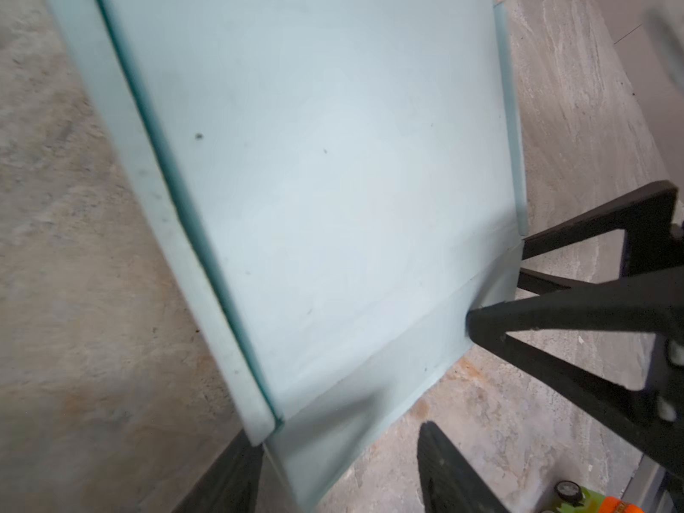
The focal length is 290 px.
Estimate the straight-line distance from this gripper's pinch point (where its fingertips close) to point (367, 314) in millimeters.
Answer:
39

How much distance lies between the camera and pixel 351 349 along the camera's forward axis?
0.092m

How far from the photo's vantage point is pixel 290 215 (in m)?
0.078

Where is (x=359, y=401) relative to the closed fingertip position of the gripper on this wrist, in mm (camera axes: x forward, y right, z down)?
(7, 8, -8)

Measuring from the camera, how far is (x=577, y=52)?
0.372 meters

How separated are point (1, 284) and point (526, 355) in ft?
0.618

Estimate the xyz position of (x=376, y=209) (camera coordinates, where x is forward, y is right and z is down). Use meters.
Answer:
(0.097, 0.011, -0.014)

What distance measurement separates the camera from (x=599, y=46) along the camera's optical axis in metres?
0.415

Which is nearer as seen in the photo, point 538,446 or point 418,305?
point 418,305

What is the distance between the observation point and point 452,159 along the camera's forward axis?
124 mm

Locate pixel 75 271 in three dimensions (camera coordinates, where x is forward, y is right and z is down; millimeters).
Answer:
(96, -90, 5)

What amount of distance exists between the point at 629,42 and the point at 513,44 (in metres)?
0.377

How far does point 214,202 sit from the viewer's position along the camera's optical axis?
0.217 feet

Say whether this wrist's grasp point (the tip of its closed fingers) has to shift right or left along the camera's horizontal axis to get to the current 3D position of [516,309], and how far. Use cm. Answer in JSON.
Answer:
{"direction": "right", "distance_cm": 7.1}

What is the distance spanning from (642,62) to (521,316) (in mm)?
630

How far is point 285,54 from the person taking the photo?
7.6cm

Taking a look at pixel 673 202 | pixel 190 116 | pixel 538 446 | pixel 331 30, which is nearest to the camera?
pixel 190 116

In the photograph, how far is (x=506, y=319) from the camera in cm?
11.7

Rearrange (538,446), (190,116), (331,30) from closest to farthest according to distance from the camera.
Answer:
(190,116) < (331,30) < (538,446)

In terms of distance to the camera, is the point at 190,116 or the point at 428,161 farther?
the point at 428,161

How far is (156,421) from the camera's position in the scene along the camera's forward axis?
3.74 inches

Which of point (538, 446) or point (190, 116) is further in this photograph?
point (538, 446)

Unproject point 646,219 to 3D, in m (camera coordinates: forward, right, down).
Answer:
(0.132, 0.137, -0.015)

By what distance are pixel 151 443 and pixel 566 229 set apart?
199mm

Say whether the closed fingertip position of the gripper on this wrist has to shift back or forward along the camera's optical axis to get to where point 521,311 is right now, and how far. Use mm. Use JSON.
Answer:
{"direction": "forward", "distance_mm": 21}

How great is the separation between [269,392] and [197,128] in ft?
0.211

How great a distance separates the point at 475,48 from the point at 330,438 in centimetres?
16.2
